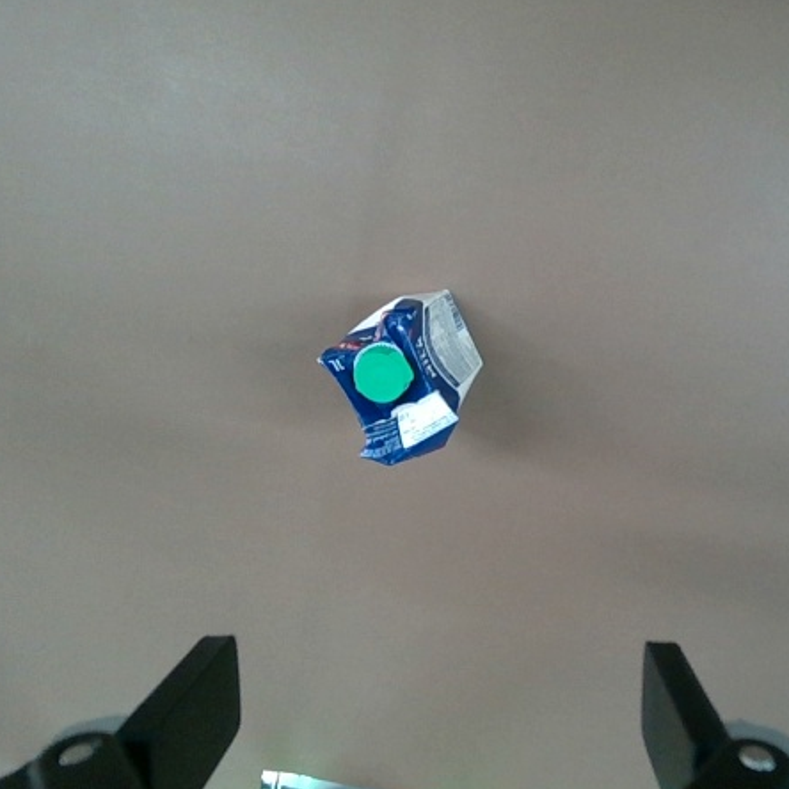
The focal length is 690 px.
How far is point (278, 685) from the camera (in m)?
0.66
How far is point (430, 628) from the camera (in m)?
0.64
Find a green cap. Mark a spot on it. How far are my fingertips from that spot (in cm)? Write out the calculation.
Where the fingertips would meet: pixel (447, 658), depth ≈ 16.4 cm
Green cap: pixel (384, 374), depth ≈ 38.9 cm
Ahead = object depth - fingertip depth = 38.9 - 16.4 = 22.5 cm
Right of the fingertips ≈ -5.0 cm
Down from the fingertips ≈ -7.9 cm
Distance = sqrt(ahead^2 + right^2 + down^2) = sqrt(22.5^2 + (-5.0)^2 + (-7.9)^2) = 24.4 cm
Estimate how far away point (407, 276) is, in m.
0.57
